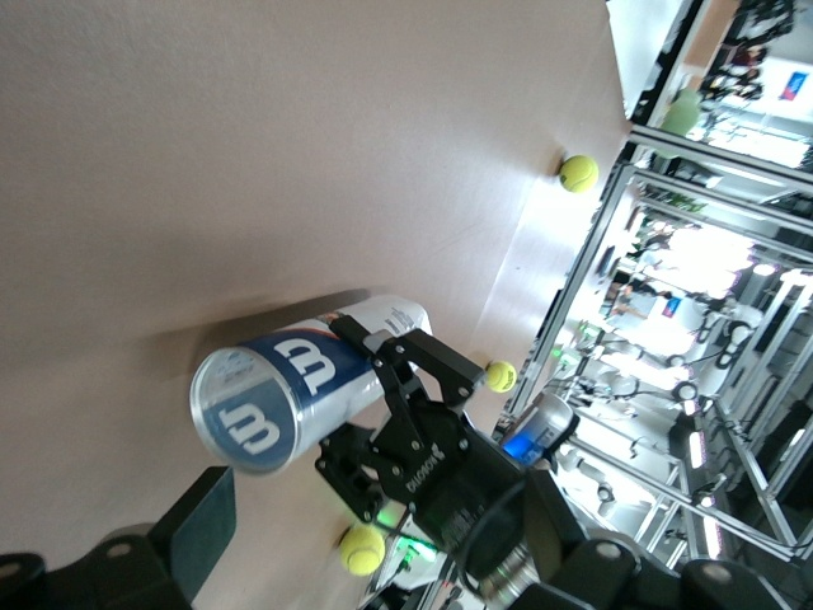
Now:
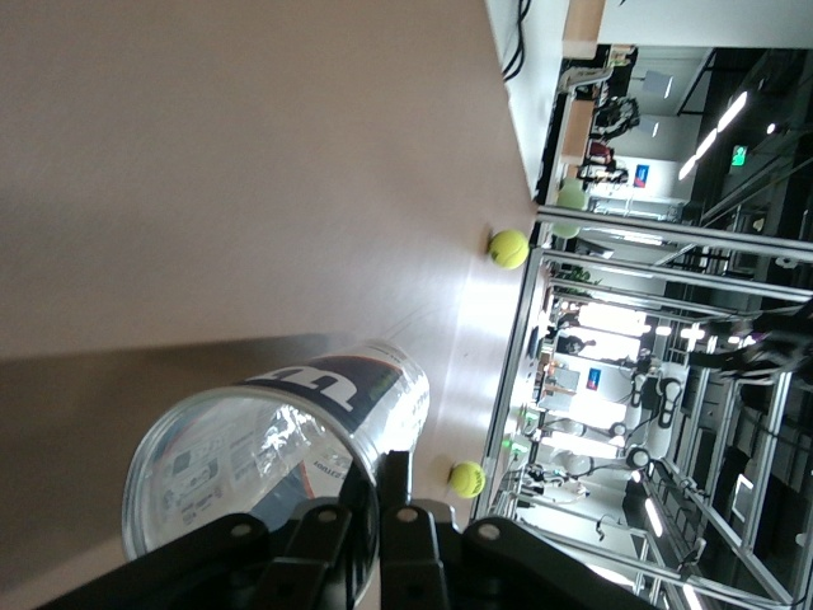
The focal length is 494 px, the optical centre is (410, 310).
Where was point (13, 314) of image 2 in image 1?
[190, 226]
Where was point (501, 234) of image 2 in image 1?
[573, 159]
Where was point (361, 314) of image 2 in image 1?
[412, 229]
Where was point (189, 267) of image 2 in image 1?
[285, 197]
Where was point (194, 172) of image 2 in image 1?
[294, 133]
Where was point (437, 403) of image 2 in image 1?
[481, 305]
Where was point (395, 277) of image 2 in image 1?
[449, 199]
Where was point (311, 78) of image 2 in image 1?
[388, 49]
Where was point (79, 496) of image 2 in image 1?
[213, 330]
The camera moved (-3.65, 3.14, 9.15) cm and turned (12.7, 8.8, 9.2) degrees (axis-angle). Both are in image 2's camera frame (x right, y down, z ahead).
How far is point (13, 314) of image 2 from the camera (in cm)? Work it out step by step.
In image 1: (190, 226)
Lens distortion: small
Corrected for the turn = (190, 226) rotated by (-12.7, -8.8, -9.2) degrees = (90, 379)
Shift in x = 90 - 13 = 77 px
Pixels from centre = 90 - 410 = -320 px
Depth = (focal length * move right - pixels from centre * move ahead) / shift = (494 * (-3.65) - (-320) * 9.15) / 77 = (-1803.1 - (-2928)) / 77 = 1124.9 / 77 = 14.6 cm
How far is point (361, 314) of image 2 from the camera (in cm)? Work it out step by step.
In image 1: (412, 229)
Lens distortion: small
Corrected for the turn = (412, 229) rotated by (-12.7, -8.8, -9.2) degrees = (332, 346)
Shift in y = 346 - 314 = 32 px
Pixels from centre = 346 - 310 = 36 px
Depth = (focal length * move down - pixels from centre * move ahead) / shift = (494 * 3.14 - 36 * 9.15) / 32 = (1551.16 - 329.4) / 32 = 1221.76 / 32 = 38.2 cm
